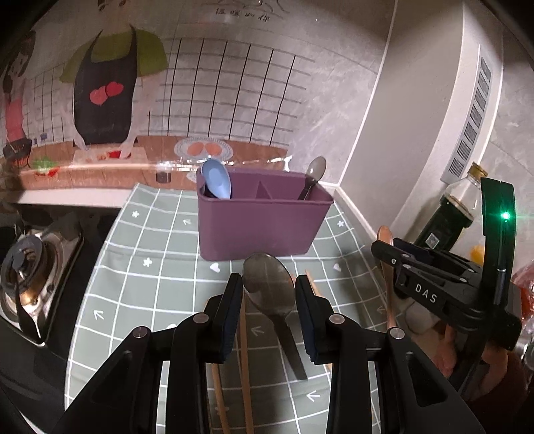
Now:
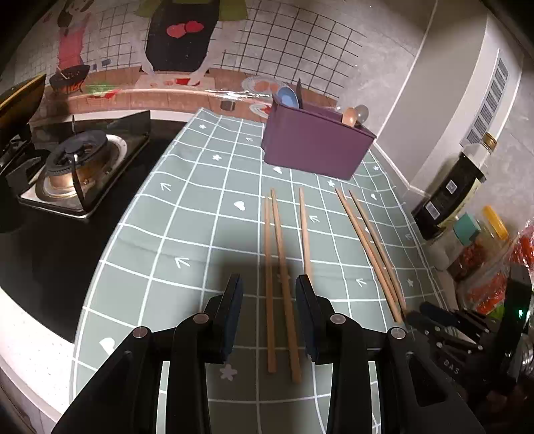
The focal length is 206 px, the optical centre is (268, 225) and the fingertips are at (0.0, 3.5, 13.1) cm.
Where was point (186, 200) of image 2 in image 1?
[119, 330]
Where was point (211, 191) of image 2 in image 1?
[142, 314]
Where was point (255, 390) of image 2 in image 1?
out of view
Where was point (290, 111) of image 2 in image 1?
[219, 204]
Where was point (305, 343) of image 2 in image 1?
out of view
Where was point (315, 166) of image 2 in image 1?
[262, 247]
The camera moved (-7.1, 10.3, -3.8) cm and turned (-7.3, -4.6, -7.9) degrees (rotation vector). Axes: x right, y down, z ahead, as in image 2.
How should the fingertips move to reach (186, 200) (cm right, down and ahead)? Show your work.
In image 1: (119, 330)
Lens distortion: too large to triangulate
Depth ≈ 23.1 cm
Right of the camera ≈ -9.7 cm
Down from the camera ≈ -3.0 cm
From the fingertips = (right, down, depth) - fingertips = (-9.7, -3.0, 23.1) - (0.0, 3.5, 13.1) = (-9.7, -6.5, 10.0) cm
Would the fingertips close on that exact spot? no
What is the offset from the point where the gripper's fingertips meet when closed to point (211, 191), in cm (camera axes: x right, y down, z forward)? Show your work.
In image 1: (142, 314)
Lens distortion: too large to triangulate
Depth ≈ 25.4 cm
Right of the camera ≈ -7.3 cm
Down from the camera ≈ -4.3 cm
From the fingertips = (right, down, depth) - fingertips = (-7.3, -4.3, 25.4) - (0.0, 3.5, 13.1) = (-7.3, -7.8, 12.3) cm
Would the fingertips close on that exact spot? no
